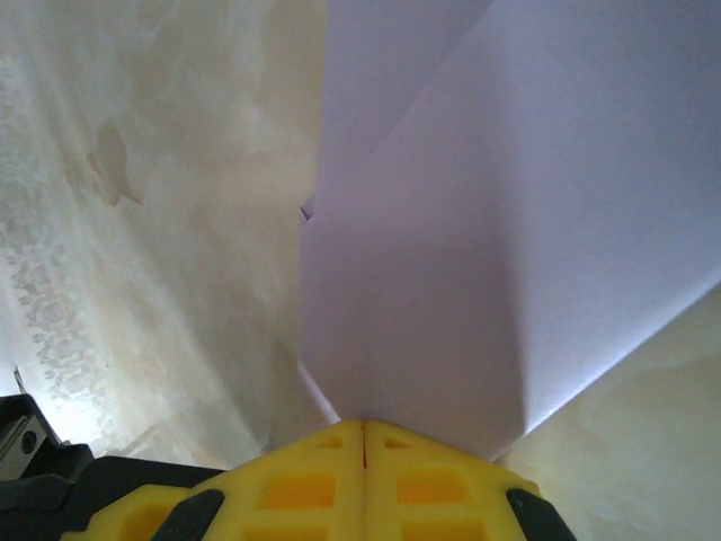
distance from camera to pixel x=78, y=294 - 23.8 cm
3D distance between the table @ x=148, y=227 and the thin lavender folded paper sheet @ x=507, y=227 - 12.4 cm
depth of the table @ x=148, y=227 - 14.5 cm
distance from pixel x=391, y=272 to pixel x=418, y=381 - 2.0 cm
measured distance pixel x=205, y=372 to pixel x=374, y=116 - 10.9 cm
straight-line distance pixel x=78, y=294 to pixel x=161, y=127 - 16.3 cm
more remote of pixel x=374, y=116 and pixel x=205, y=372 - Pixel x=205, y=372
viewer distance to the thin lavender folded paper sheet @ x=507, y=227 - 6.0 cm
